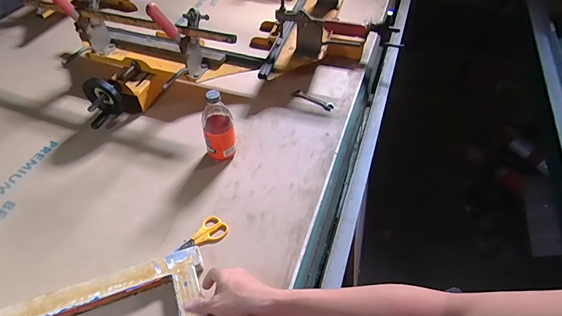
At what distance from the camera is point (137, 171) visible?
730 millimetres

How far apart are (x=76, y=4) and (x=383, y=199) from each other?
1.648 metres

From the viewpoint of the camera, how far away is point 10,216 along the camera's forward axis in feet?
2.176

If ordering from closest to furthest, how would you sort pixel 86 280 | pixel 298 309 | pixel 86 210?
pixel 298 309 < pixel 86 280 < pixel 86 210

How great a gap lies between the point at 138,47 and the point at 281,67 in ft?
1.358

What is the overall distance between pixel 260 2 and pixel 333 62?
450 mm

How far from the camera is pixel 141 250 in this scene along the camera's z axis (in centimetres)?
61.0

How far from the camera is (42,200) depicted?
0.683 meters

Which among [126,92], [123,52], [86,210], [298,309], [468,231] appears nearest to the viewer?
[298,309]

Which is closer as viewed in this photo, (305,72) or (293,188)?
(293,188)

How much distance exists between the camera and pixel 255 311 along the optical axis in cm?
46.3

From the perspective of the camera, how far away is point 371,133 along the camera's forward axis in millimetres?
888

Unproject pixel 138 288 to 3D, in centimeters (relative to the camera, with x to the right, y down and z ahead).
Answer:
(-24.1, 22.2, 56.1)

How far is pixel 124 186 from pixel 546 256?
6.048 ft

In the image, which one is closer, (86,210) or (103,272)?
(103,272)

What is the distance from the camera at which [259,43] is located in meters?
1.057

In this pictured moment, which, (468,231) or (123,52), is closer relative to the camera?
(123,52)

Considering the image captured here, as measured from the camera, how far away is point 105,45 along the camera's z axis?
93.7cm

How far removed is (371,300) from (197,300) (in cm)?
25.5

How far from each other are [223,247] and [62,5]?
68.0 centimetres

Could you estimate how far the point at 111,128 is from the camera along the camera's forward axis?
0.837 meters

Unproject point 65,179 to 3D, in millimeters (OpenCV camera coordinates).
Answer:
(-464, 47, 715)

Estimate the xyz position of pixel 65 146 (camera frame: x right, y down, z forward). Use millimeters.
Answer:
(-508, -27, 785)
